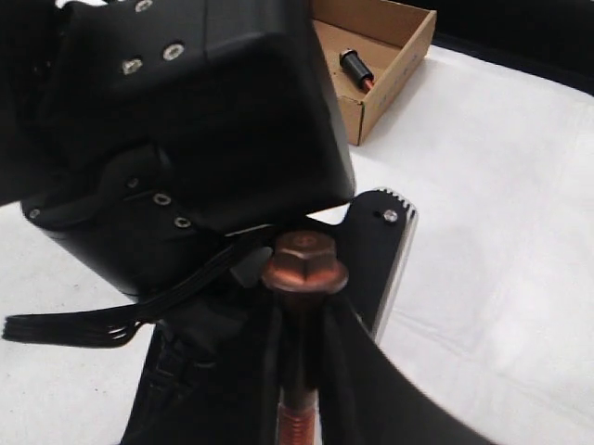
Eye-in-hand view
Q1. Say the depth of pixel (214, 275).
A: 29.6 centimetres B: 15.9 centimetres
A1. B

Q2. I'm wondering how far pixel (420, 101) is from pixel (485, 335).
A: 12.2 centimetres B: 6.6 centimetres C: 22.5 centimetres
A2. C

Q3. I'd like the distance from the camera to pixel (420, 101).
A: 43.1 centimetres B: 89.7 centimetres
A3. A

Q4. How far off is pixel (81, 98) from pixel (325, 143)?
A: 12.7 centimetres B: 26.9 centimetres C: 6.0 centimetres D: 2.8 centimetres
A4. C

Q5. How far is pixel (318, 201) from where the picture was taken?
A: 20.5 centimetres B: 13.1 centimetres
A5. B

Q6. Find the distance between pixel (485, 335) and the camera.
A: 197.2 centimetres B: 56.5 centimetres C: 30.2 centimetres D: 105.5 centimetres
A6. C

